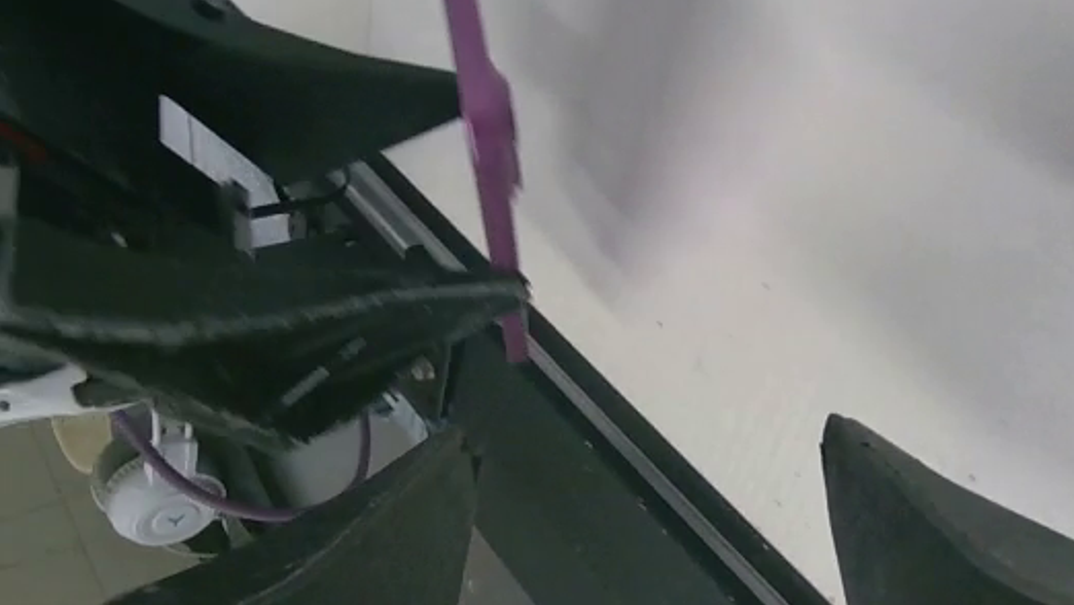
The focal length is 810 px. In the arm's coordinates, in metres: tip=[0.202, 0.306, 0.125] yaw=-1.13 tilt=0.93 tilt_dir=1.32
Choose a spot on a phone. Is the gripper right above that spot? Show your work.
Phone: pixel (482, 101)
Where the gripper would land: (950, 302)
Gap right in the picture ≈ -0.058 m
Gap up in the picture ≈ 0.057 m
Picture right, in the arm's axes = (cos(yaw), sin(yaw)) = (cos(-1.13), sin(-1.13)) = (0.427, -0.904)
Picture up, in the arm's axes = (-sin(yaw), cos(yaw)) = (0.904, 0.427)
Move = gap right × picture right + gap up × picture up = -0.058 × (0.427, -0.904) + 0.057 × (0.904, 0.427) = (0.027, 0.077) m
Goal = tip + move = (0.202, 0.306) + (0.027, 0.077) = (0.229, 0.383) m
Length of the move = √(0.027² + 0.077²) = 0.082 m
Lined up (within 0.02 m)? 0.082 ≥ 0.02, so no
